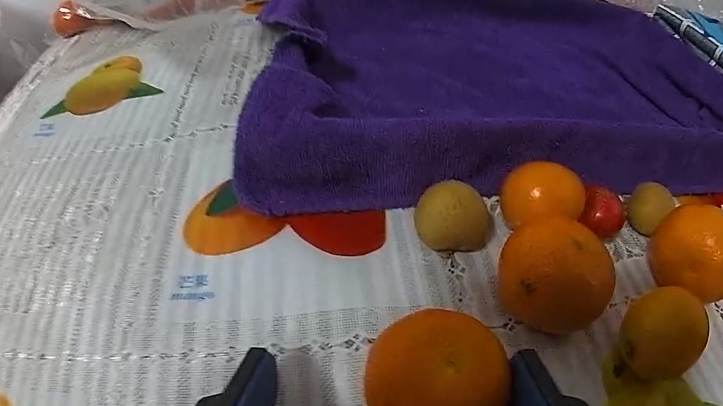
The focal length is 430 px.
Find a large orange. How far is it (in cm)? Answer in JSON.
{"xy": [438, 380], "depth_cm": 10.0}
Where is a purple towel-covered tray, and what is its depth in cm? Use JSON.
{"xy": [470, 95], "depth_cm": 23.1}
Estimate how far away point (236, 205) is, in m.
0.171
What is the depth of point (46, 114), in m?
0.208
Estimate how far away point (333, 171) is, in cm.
15.7
